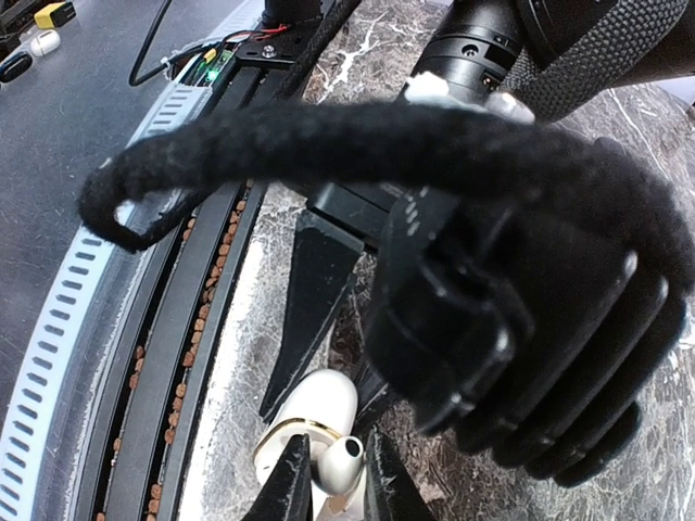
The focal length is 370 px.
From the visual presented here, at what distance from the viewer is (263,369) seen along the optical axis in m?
0.190

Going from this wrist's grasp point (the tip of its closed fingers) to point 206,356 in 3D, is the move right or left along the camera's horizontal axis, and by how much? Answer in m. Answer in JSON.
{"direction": "left", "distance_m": 0.072}

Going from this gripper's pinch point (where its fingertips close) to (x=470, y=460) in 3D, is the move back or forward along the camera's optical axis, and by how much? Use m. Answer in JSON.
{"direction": "forward", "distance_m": 0.078}

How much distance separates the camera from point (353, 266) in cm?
10.3

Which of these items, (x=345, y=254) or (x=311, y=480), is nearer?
(x=311, y=480)

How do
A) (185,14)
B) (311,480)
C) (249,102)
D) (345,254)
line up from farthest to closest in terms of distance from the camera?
(185,14)
(249,102)
(345,254)
(311,480)

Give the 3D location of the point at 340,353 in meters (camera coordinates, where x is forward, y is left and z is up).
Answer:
(0.197, -0.002, -0.050)

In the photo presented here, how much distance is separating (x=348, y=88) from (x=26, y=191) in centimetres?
29.6

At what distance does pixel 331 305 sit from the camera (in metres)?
0.107

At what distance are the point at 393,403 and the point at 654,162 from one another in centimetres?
43.5

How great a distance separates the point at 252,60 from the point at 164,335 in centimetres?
26.3

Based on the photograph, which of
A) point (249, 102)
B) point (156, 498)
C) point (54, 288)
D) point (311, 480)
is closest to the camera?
point (311, 480)

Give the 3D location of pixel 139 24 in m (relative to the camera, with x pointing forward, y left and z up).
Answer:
(0.367, 0.256, 0.306)

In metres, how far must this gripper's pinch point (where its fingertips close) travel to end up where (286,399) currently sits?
0.029

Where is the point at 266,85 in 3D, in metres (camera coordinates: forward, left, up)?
(0.307, 0.064, 0.159)

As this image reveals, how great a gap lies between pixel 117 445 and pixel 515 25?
0.275 metres

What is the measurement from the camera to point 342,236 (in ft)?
0.333

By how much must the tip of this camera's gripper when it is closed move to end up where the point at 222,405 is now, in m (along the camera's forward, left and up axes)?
(0.085, 0.061, -0.024)

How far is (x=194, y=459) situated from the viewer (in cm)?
16.4

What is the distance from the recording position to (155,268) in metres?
0.213

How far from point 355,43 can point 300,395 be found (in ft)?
1.208

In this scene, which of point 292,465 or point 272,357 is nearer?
point 292,465

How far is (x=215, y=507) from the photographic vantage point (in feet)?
0.501

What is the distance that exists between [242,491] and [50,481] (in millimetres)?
117

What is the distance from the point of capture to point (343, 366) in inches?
7.63

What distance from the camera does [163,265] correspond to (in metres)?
0.215

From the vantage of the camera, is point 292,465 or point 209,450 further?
point 209,450
